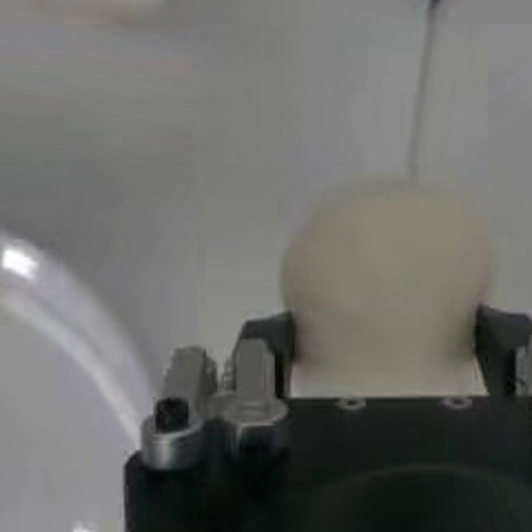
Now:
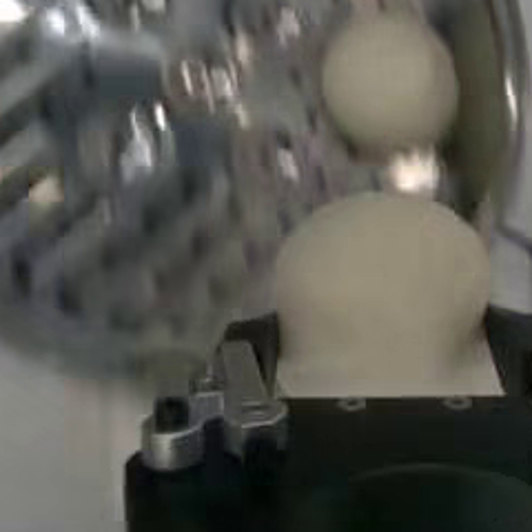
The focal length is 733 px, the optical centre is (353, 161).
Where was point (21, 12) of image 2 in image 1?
out of view
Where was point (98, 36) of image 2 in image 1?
out of view
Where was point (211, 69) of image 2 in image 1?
out of view
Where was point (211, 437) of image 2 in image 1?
on the gripper
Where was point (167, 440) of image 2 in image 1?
on the gripper
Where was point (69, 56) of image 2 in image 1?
out of view
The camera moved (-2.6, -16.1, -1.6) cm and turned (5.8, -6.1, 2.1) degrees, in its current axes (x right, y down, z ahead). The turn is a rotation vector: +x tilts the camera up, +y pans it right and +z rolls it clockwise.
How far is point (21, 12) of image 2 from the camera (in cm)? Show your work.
Same point in image 1: out of view, so can't triangulate
Estimated depth ≈ 33.4 cm
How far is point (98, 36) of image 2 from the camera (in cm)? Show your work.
Same point in image 1: out of view, so can't triangulate
Estimated depth ≈ 34.8 cm
